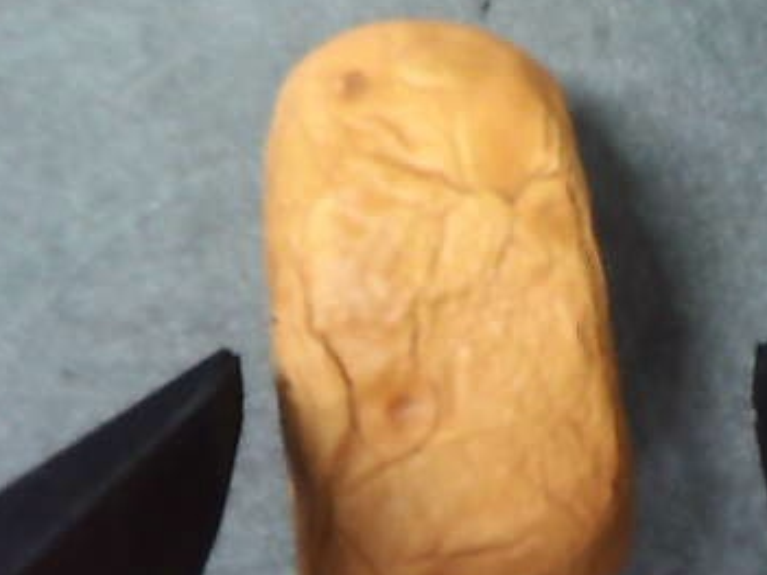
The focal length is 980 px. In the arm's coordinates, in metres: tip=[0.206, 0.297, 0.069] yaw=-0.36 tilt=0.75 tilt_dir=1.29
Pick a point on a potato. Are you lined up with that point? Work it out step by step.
Potato: pixel (446, 344)
Spot straight below the gripper: (503, 380)
Error right in the image ≈ -0.007 m
Error up in the image ≈ 0.004 m
Image right, in the arm's axes = (cos(yaw), sin(yaw)) = (cos(-0.36), sin(-0.36)) = (0.936, -0.352)
Image up, in the arm's axes = (-sin(yaw), cos(yaw)) = (0.352, 0.936)
Move = error right × image right + error up × image up = -0.007 × (0.936, -0.352) + 0.004 × (0.352, 0.936) = (-0.005, 0.006) m
Target = tip + move = (0.206, 0.297) + (-0.005, 0.006) = (0.201, 0.303) m
Distance to move = √((-0.005)² + 0.006²) = 0.008 m
Lined up (within 0.02 m)? 0.008 < 0.02, so yes
